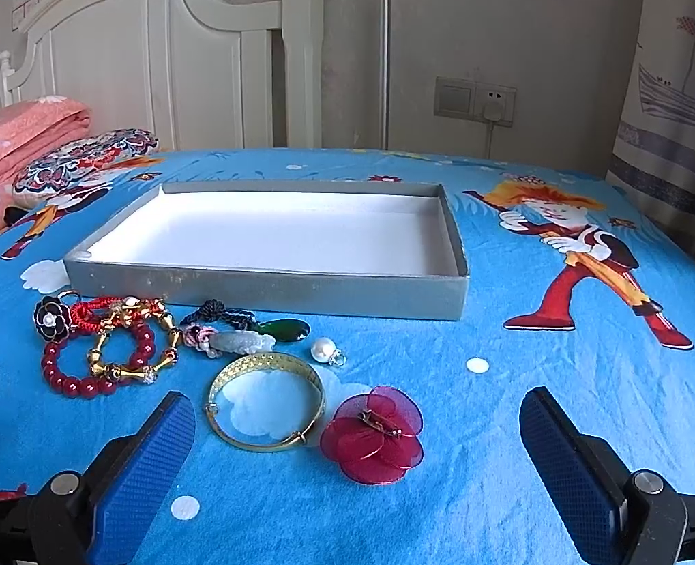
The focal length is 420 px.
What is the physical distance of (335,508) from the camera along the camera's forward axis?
15.3 centimetres

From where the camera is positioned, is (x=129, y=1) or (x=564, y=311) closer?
(x=564, y=311)

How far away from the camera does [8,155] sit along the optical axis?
854mm

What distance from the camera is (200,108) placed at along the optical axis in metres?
0.990

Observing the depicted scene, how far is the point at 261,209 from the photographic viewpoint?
0.396m

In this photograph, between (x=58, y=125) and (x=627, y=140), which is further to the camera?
(x=58, y=125)

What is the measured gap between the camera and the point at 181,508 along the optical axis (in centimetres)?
14.8

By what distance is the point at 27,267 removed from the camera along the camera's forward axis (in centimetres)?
32.3

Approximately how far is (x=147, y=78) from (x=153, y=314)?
105.3cm

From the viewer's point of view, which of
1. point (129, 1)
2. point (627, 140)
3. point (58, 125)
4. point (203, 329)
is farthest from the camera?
point (58, 125)

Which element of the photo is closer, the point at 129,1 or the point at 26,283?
the point at 26,283

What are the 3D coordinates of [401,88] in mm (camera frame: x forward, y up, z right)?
(852, 427, 116)

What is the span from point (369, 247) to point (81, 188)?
0.433 meters

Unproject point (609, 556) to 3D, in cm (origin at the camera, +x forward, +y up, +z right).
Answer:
(5.4, -5.1, 4.8)

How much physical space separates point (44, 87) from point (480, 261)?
1.656m

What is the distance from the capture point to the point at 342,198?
0.394 m

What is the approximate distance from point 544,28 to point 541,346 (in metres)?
0.772

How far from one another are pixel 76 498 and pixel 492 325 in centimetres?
24.2

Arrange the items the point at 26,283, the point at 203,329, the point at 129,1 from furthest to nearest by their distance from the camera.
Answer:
the point at 129,1 > the point at 26,283 > the point at 203,329

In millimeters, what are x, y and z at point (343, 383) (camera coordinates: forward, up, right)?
(214, -52, -2)

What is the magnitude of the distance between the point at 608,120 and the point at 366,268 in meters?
0.755

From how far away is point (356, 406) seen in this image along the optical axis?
0.583ft

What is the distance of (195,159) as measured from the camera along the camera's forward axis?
1.855ft
